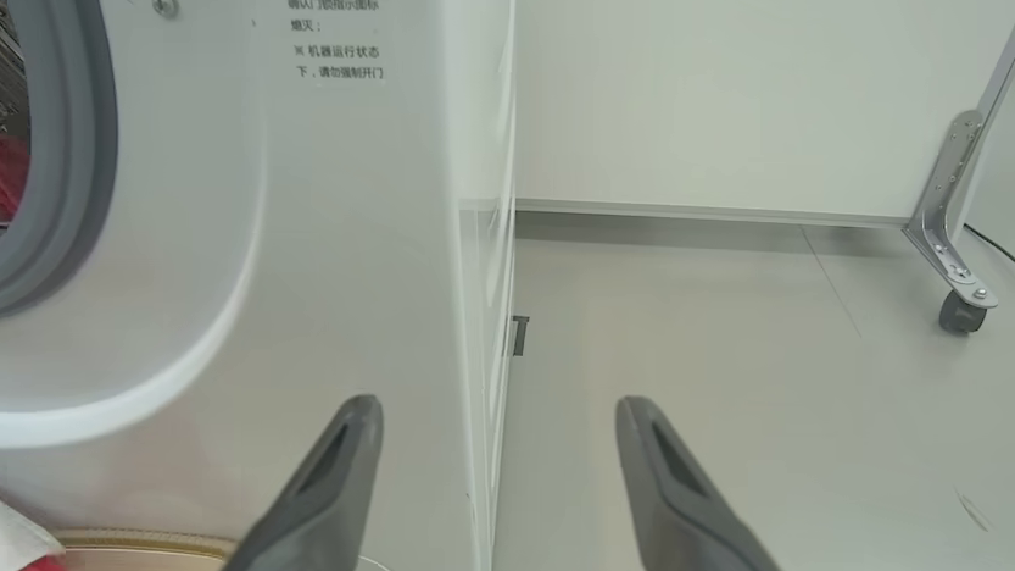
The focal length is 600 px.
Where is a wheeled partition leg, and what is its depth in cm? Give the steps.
Location: (970, 300)
Edges: (941, 146), (955, 331)
Size in the image = √((955 - 941)² + (331 - 146)²) = 186 px
Actual size ≈ 23.5 cm
Depth = focal length · actual size / size in the image = 600 · 23.5 / 186 = 75.8 cm
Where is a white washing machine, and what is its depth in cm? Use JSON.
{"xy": [228, 81], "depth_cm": 20.3}
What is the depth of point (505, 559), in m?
0.504
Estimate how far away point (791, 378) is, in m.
0.664
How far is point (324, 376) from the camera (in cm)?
27.3
